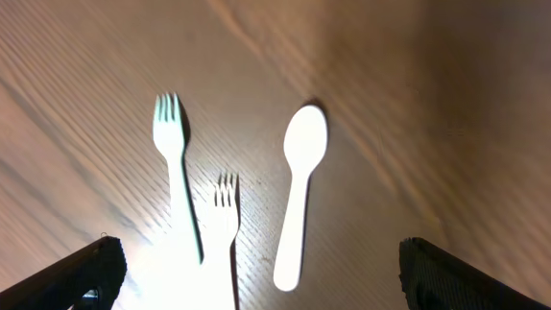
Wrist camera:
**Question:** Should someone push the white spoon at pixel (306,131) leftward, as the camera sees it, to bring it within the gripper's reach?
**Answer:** yes

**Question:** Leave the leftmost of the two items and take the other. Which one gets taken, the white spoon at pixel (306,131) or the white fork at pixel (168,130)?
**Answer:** the white spoon

